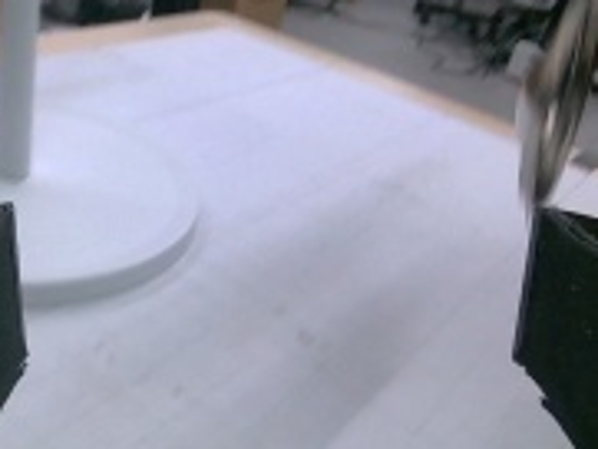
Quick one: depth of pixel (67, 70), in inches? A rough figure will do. It's 22 in away.
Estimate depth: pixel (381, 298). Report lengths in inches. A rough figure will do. I'd say 15 in.
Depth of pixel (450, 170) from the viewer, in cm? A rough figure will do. Close to 56 cm.
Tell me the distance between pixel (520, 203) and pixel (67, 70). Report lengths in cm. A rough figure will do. Straight line: 36 cm.
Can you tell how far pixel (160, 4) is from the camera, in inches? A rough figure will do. Close to 61 in.
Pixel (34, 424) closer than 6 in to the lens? No
